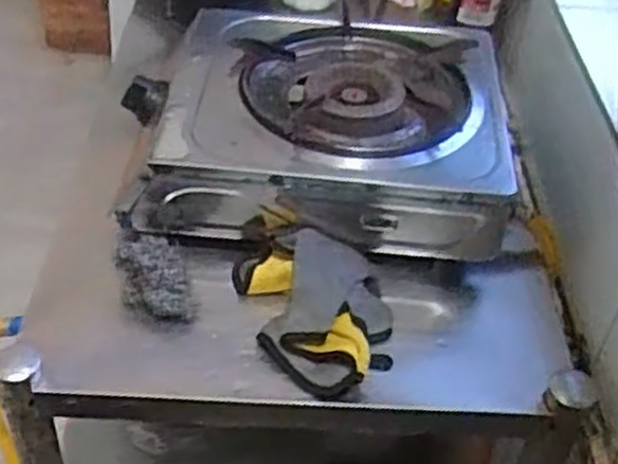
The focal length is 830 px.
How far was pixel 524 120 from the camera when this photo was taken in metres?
1.014

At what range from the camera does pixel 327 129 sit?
78.3 centimetres

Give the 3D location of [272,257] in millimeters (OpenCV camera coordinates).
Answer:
(-34, 24, 758)

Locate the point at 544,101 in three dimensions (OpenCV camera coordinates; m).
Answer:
(0.280, -0.156, 0.995)

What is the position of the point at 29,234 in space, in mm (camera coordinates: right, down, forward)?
(-626, 6, 1836)

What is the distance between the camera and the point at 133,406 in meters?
0.661

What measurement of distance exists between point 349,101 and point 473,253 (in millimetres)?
192

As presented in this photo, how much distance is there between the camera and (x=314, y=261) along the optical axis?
72.1 centimetres

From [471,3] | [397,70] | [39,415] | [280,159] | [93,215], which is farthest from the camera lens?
[93,215]

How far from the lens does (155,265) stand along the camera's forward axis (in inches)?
28.33

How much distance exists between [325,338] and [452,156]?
0.685 ft

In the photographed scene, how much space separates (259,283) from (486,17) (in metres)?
0.519

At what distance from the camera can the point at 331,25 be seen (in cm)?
91.4

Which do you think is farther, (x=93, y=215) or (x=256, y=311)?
(x=93, y=215)

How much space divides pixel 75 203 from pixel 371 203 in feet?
4.228

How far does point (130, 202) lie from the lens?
75.2cm

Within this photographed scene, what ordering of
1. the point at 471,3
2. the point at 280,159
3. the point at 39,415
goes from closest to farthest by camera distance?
the point at 39,415
the point at 280,159
the point at 471,3

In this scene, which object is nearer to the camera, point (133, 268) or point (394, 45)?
point (133, 268)

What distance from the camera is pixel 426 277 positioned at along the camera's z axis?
80.4 centimetres

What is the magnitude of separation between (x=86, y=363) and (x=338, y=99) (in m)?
0.347

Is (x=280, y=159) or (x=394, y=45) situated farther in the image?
(x=394, y=45)

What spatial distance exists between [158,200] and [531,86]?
502 mm

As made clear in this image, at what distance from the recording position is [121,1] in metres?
2.202
